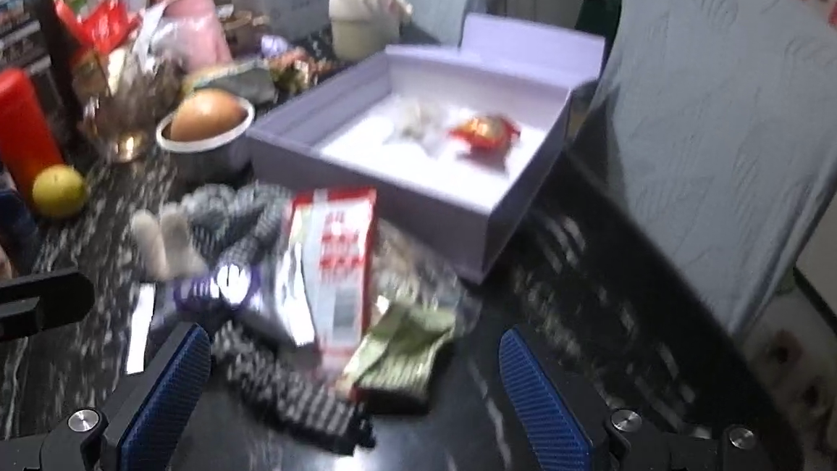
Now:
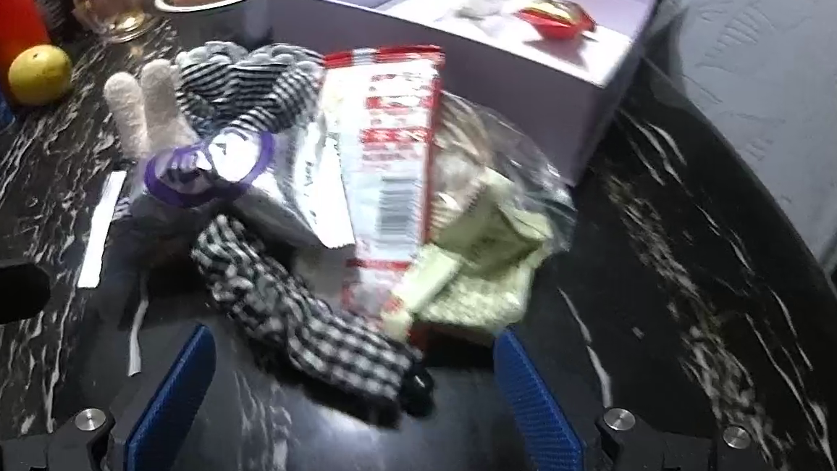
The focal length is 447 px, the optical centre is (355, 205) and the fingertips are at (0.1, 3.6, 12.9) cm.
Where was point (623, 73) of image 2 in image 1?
[529, 185]
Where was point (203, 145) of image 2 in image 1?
[213, 277]
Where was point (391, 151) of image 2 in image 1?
[340, 273]
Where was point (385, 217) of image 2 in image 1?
[337, 318]
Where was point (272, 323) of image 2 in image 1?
[266, 392]
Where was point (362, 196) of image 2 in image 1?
[321, 305]
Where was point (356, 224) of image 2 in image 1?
[317, 326]
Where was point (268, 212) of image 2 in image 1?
[259, 323]
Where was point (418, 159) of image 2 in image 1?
[359, 277]
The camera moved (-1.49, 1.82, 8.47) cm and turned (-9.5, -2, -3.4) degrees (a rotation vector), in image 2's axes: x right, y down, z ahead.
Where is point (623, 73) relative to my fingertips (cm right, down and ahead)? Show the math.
Match in image 1: (529, 185)
Lens distortion: too large to triangulate
Estimated depth ≈ 21.7 cm
Right of the camera ≈ 15.5 cm
Down from the camera ≈ -7.6 cm
From the fingertips = (right, down, depth) - fingertips = (15.5, -7.6, 21.7) - (0.1, 3.6, 12.9) = (15.4, -11.2, 8.8) cm
If I closed now, would that point be between the fingertips? no
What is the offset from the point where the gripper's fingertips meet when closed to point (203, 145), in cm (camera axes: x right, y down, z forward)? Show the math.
Match in image 1: (213, 277)
Lens distortion: too large to triangulate
Estimated depth ≈ 16.3 cm
Right of the camera ≈ -5.8 cm
Down from the camera ≈ -2.3 cm
From the fingertips = (right, down, depth) - fingertips = (-5.8, -2.3, 16.3) - (0.1, 3.6, 12.9) = (-5.9, -5.9, 3.4) cm
If I closed now, would that point be between the fingertips? no
